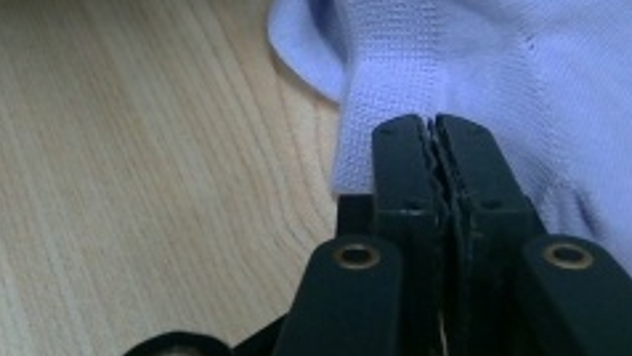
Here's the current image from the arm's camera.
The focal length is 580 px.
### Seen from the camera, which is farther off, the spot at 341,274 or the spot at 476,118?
The spot at 476,118

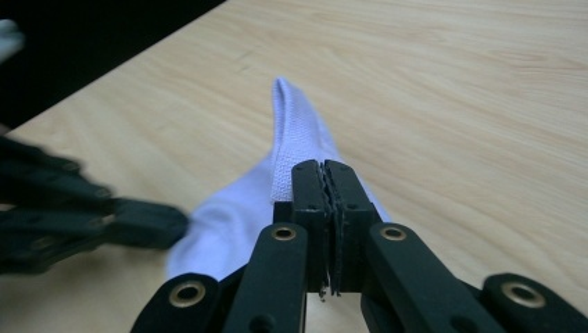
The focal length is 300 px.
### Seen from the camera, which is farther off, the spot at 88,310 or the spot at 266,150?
The spot at 266,150

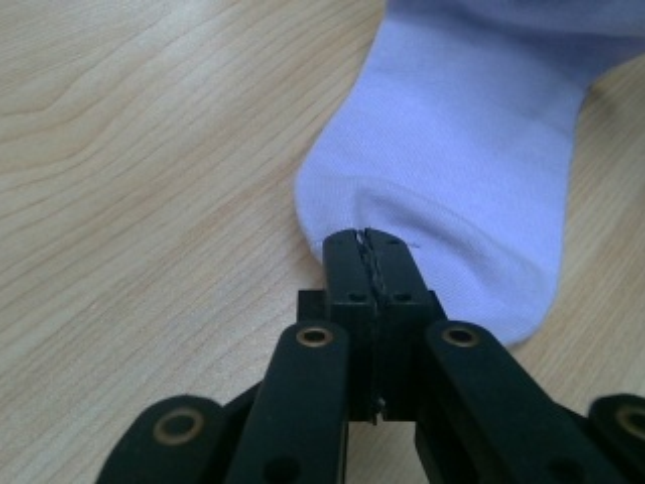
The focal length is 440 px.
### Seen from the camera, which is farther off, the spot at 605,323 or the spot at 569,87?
The spot at 569,87

